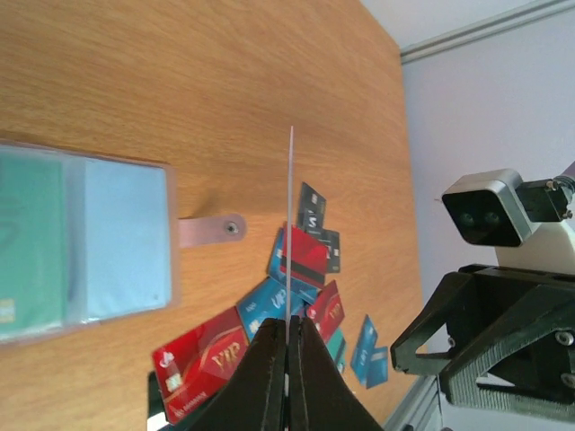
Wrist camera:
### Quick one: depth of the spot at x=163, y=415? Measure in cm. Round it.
Somewhere near 24 centimetres.

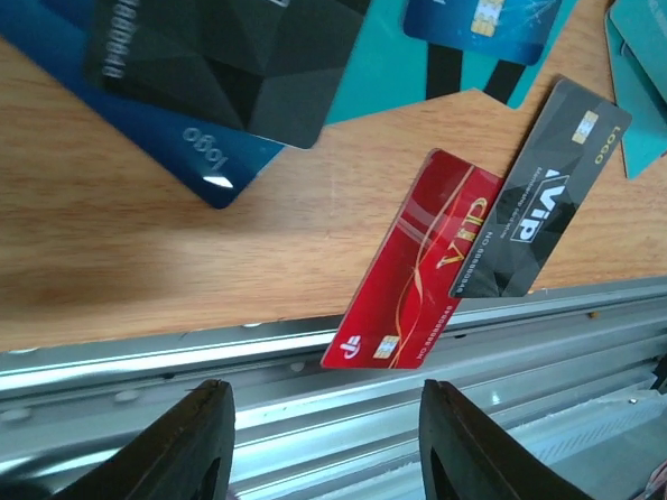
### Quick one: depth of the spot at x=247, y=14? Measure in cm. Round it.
Somewhere near 9 centimetres.

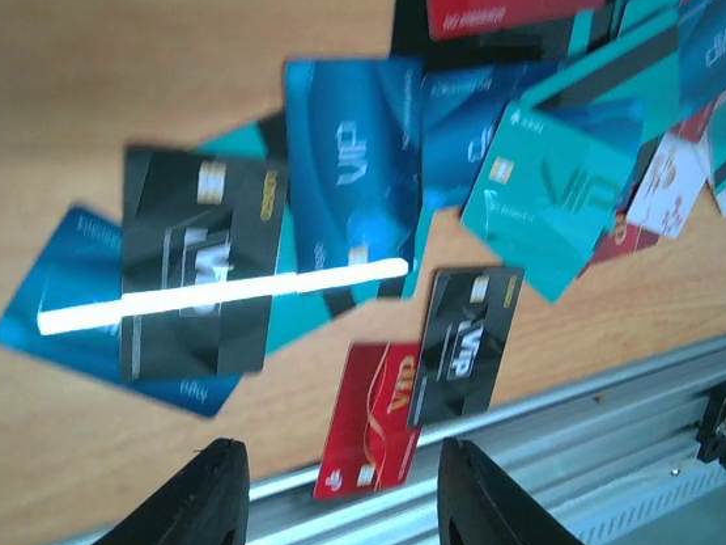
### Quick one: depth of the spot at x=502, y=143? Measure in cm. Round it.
Somewhere near 22 centimetres.

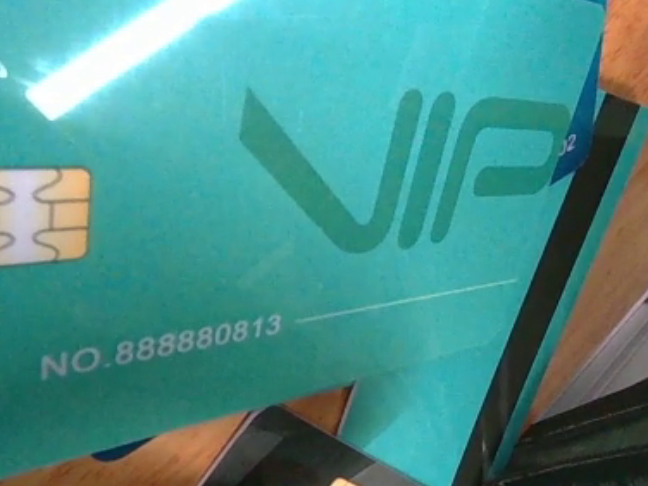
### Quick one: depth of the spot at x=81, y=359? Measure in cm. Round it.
Somewhere near 6 centimetres.

